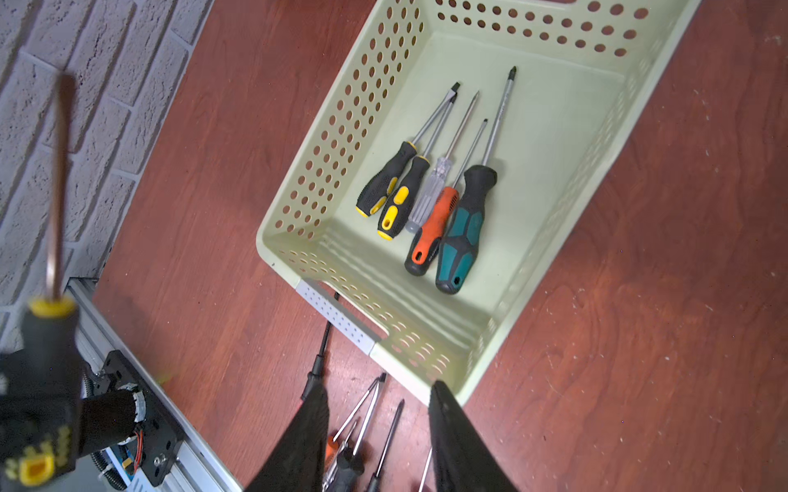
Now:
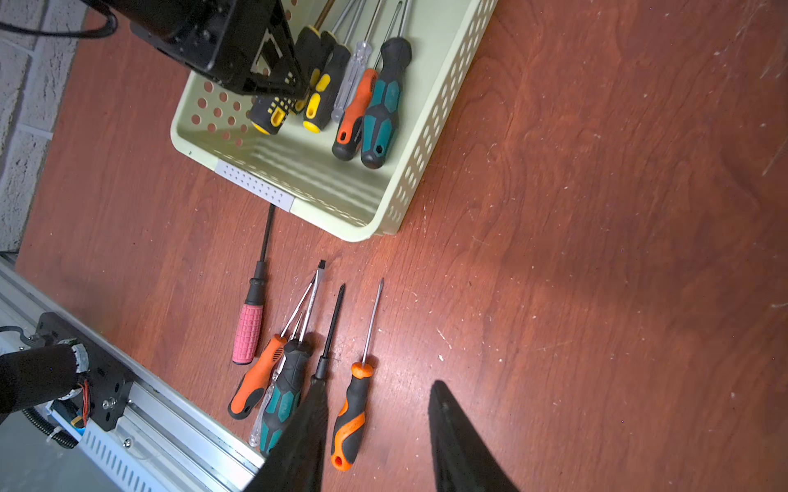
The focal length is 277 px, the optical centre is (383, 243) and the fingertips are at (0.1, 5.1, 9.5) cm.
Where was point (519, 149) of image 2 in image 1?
[612, 301]
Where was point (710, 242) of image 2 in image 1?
out of view
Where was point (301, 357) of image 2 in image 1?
[354, 474]
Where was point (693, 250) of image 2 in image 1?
out of view
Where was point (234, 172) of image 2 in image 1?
[315, 297]
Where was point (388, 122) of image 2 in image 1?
[469, 256]
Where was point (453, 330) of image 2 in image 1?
[522, 486]
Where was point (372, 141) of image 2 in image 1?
[450, 272]
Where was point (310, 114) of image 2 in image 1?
[386, 225]
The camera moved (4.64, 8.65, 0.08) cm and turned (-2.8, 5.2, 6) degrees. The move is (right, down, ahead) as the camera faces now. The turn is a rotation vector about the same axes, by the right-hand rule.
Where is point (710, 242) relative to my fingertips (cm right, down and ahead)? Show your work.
Match in image 1: out of view, so can't triangulate
Depth: about 18.9 cm
Right of the camera = (x - centre x) * depth / focal length = (710 - 383) * 18.9 / 277 = 22.3 cm
Down from the camera = (y - centre y) * depth / focal length = (242 - 243) * 18.9 / 277 = -0.1 cm
From the fingertips = (right, down, depth) - fingertips = (22.3, -0.1, 18.9) - (0.1, 5.1, 9.5) = (22.2, -5.2, 9.4) cm
If I closed now, would that point be between the fingertips? no
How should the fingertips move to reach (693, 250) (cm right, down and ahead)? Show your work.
Match in image 1: out of view, so can't triangulate
Depth: about 19.1 cm
Right of the camera = (x - centre x) * depth / focal length = (693 - 383) * 19.1 / 277 = 21.4 cm
Down from the camera = (y - centre y) * depth / focal length = (250 - 243) * 19.1 / 277 = 0.5 cm
From the fingertips = (right, down, depth) - fingertips = (21.4, 0.5, 19.1) - (0.1, 5.1, 9.5) = (21.3, -4.6, 9.6) cm
If I closed now, would that point be between the fingertips? no
